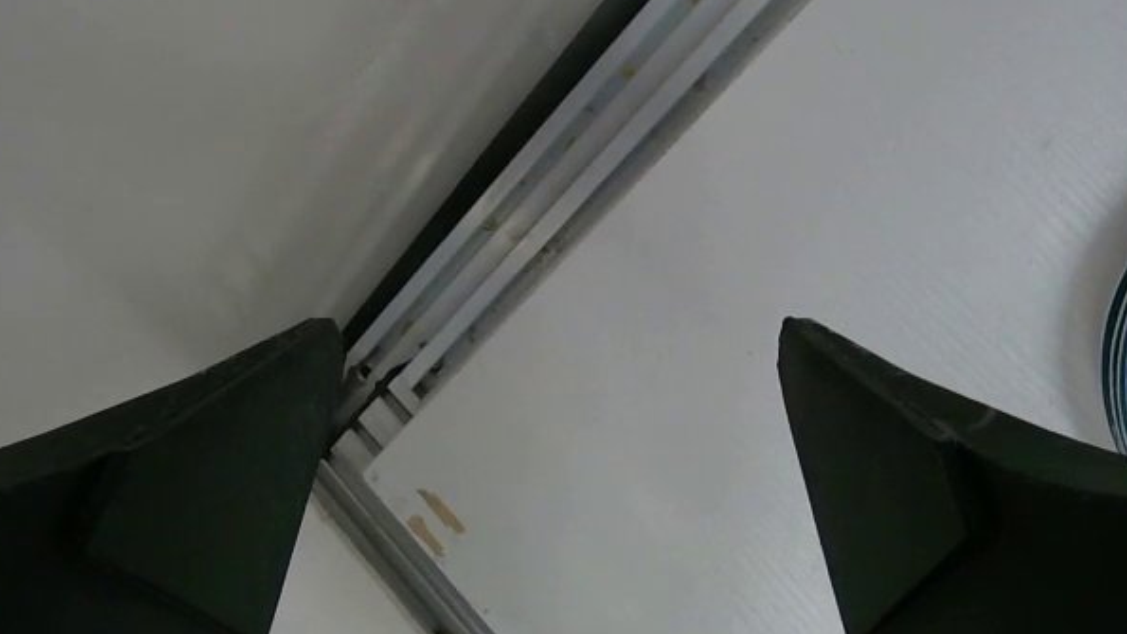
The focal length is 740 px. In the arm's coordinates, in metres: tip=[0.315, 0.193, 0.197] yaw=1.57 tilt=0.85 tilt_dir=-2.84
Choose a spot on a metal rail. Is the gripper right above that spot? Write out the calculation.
Metal rail: pixel (690, 72)
Going straight down, the gripper lands at: (707, 254)
Gap right in the picture ≈ -0.010 m
Gap up in the picture ≈ 0.080 m
Picture right, in the arm's axes = (cos(yaw), sin(yaw)) = (cos(1.57), sin(1.57)) = (0.001, 1.000)
Picture up, in the arm's axes = (-sin(yaw), cos(yaw)) = (-1.000, 0.001)
Move = gap right × picture right + gap up × picture up = -0.010 × (0.001, 1.000) + 0.080 × (-1.000, 0.001) = (-0.080, -0.010) m
New position = tip + move = (0.315, 0.193) + (-0.080, -0.010) = (0.235, 0.183) m
Distance to move = √((-0.080)² + (-0.010)²) = 0.081 m
Lined up (within 0.02 m)? 0.081 ≥ 0.02, so no
